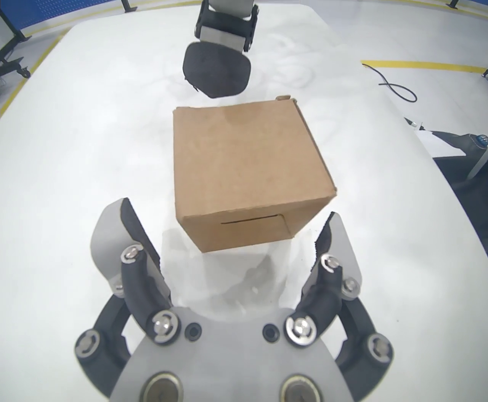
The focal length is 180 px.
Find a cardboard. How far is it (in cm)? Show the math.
Location: (253, 177)
Endpoints: (174, 181), (325, 165)
Size in the image = sqrt((325 - 174)^2 + (181 - 165)^2) = 152 px
Physical size ≈ 7.8 cm
Distance from the camera = focal length * physical size / size in the image = 180 * 7.8 / 152 = 9.2 cm
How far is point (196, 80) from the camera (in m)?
0.170
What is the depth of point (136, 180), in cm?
19.1
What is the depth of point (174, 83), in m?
0.267
